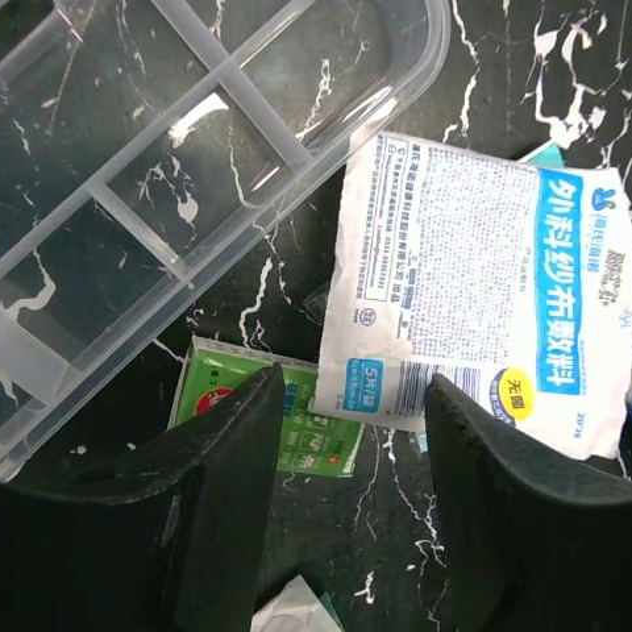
Operator: Going sideways, which direction moves the gripper toward the white-and-blue printed pack: right or left?
Robot: Right.
Operator: If the robot picked up the white-and-blue printed pack, would it need to carry it left or right to reach the green box at pixel (319, 444)?
Robot: Left.
Operator: On the screen, to get to the green box at pixel (319, 444), which vertical direction does the white-and-blue printed pack need to take?
Robot: Down.
Operator: Would the fingertips end up beyond the white-and-blue printed pack if the gripper moved forward exactly 5.2 cm? (Y/N)
Robot: Y.
